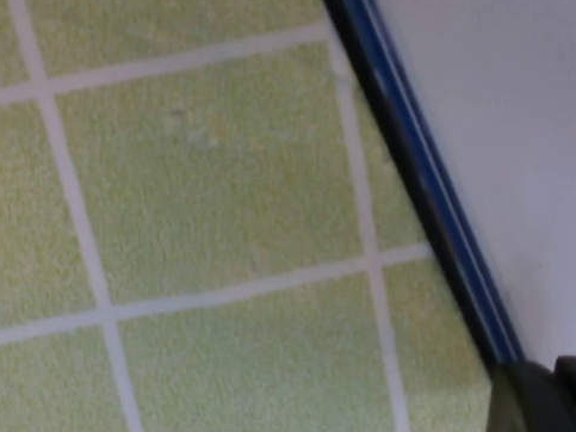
**Estimate the distance from the camera to the surface at (200, 390).**
15cm

**For this image, determine the depth of the surface at (335, 413).**
15cm

**I'd like to know which is nearer the camera: the surface at (507, 378) or the surface at (93, 358).**
The surface at (507, 378)

**Is the surface at (451, 328) more than 8cm from where the picture was taken? Answer yes or no.**
Yes

**Need depth of the surface at (187, 429) from the camera.**
15cm

